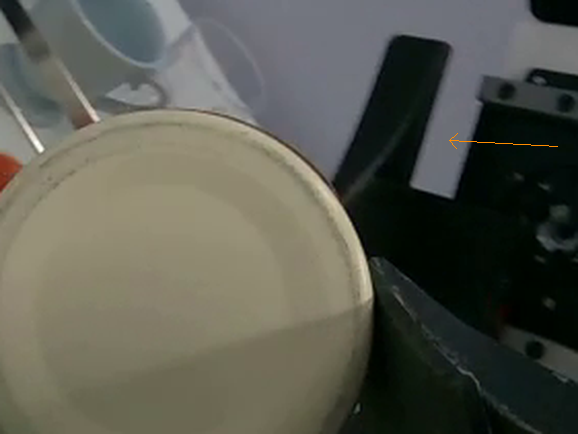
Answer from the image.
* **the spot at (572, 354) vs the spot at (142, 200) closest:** the spot at (142, 200)
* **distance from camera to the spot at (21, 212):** 12cm
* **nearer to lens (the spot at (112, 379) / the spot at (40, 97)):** the spot at (112, 379)
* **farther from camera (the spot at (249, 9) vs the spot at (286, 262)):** the spot at (249, 9)
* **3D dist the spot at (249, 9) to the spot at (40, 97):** 35cm
